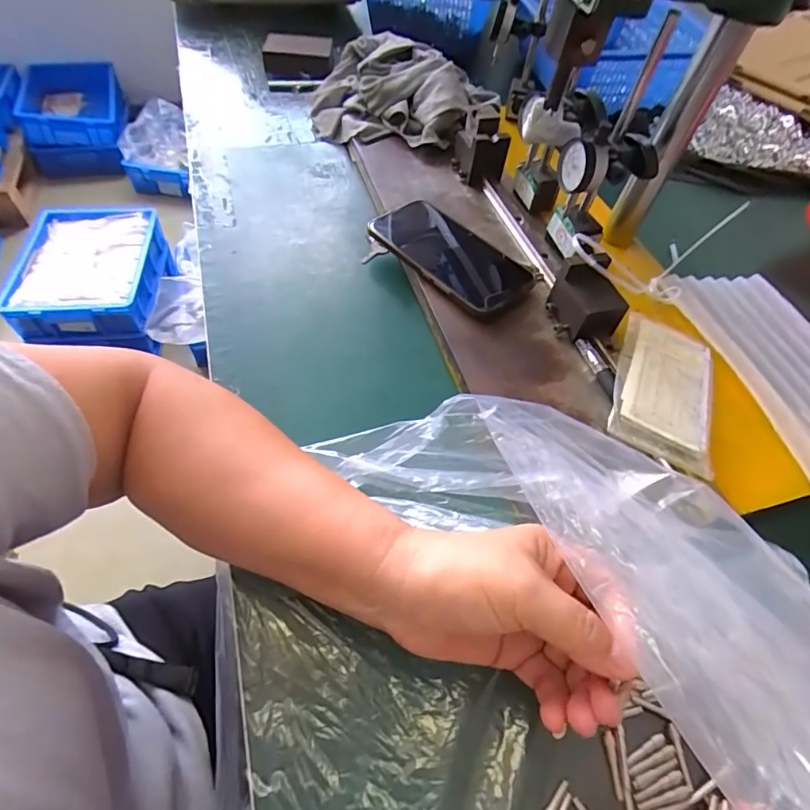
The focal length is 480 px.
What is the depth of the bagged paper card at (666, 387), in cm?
37.4
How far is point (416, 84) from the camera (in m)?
0.577
